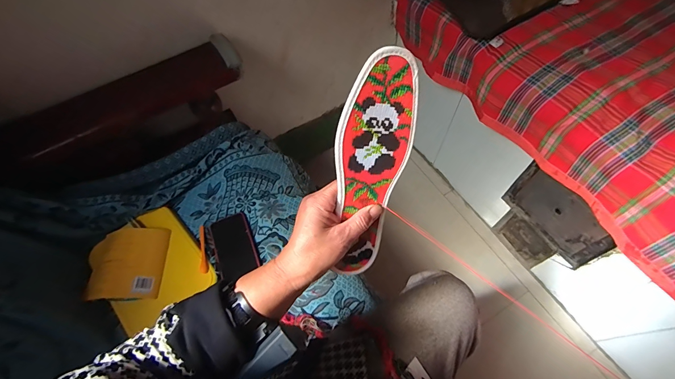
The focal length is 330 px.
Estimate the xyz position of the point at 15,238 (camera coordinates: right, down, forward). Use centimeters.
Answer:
(-55.7, 8.5, 56.9)

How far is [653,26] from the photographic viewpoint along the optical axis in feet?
2.611

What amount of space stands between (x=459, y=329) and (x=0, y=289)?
28.14 inches

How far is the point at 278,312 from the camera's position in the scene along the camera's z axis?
332 mm

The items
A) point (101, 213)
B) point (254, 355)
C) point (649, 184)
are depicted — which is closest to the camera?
point (254, 355)

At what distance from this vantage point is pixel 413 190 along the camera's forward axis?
117.5cm

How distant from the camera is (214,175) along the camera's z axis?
2.538 feet

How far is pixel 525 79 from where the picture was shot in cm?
72.5

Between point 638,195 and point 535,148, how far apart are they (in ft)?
0.684

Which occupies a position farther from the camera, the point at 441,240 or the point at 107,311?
the point at 441,240

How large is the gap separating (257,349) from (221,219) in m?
0.445

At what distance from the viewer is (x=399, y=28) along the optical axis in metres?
0.989

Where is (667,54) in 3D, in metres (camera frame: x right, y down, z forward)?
(0.751, -0.307, 0.749)

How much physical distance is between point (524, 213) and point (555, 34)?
18.82 inches

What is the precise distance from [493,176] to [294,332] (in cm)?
93.7

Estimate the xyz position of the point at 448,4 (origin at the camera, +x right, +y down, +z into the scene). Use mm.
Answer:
(277, -461, 821)

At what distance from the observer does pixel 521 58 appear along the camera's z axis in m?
0.755

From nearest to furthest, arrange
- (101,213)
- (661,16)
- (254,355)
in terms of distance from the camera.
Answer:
(254,355), (101,213), (661,16)

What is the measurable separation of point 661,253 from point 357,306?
0.575 meters

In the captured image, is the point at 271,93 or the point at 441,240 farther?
the point at 441,240

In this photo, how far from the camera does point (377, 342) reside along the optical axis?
48.9 centimetres

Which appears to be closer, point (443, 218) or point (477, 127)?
point (477, 127)

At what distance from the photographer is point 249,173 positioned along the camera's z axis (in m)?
0.757
